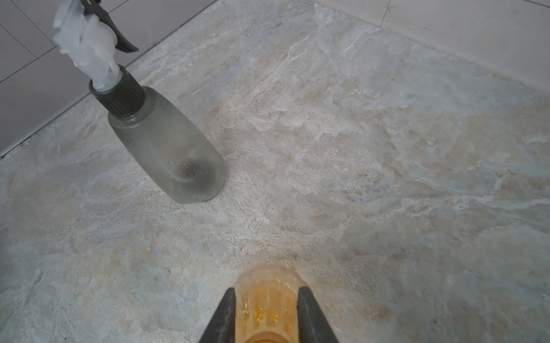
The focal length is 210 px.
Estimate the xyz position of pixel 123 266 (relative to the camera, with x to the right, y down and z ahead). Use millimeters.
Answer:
(-193, 112, 253)

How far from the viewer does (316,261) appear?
24.2cm

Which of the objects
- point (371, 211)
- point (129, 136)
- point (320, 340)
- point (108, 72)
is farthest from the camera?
point (371, 211)

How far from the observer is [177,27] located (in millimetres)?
530

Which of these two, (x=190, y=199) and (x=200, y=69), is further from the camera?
(x=200, y=69)

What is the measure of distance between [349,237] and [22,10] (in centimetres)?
60.0

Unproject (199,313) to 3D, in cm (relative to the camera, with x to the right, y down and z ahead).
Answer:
(-8.5, 14.9, 22.5)

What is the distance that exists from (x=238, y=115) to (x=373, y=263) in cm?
27.3

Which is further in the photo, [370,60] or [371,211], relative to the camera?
[370,60]

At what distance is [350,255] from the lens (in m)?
0.243

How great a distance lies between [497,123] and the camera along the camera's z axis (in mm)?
306

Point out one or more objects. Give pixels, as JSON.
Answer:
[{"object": "amber spray bottle", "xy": [268, 306]}]

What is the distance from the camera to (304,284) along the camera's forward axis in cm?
23.2

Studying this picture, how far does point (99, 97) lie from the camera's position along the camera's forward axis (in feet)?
0.493

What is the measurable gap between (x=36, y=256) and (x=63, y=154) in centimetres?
15.5

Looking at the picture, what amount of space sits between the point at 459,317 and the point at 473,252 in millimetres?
68

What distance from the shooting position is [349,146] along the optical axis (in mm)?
304

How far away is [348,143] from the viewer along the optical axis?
1.005 feet
